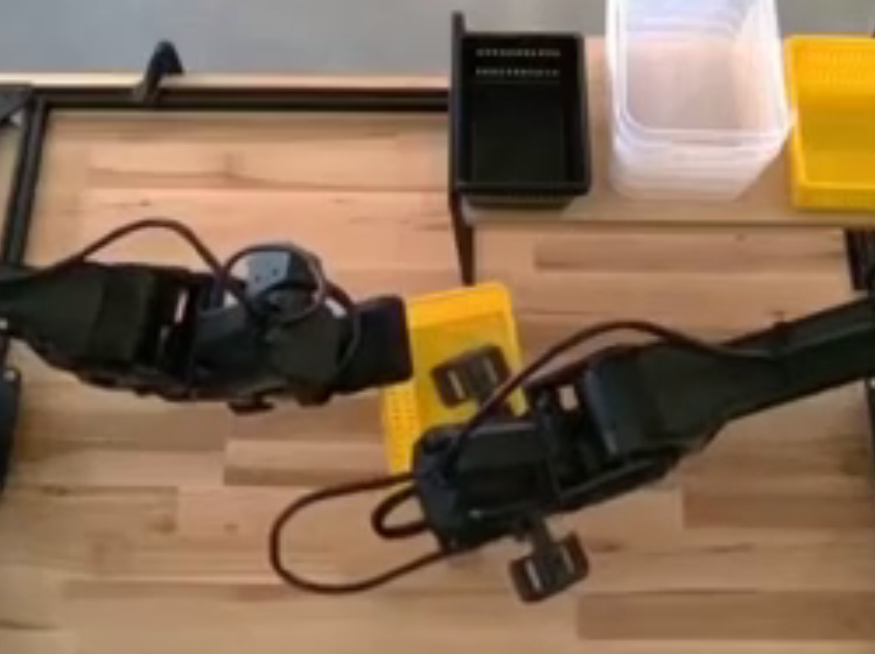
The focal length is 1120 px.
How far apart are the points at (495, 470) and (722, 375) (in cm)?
14.3
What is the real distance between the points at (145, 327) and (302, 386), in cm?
14.5
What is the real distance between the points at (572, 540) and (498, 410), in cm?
10.5
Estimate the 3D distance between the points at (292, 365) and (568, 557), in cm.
25.1
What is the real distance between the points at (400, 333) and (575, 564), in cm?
20.5
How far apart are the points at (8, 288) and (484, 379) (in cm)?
32.8
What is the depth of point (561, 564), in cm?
78.6
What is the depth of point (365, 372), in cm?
78.1
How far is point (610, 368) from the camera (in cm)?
64.7
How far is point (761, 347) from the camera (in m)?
0.645
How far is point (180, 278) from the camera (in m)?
0.732
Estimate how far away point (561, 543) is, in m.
0.790
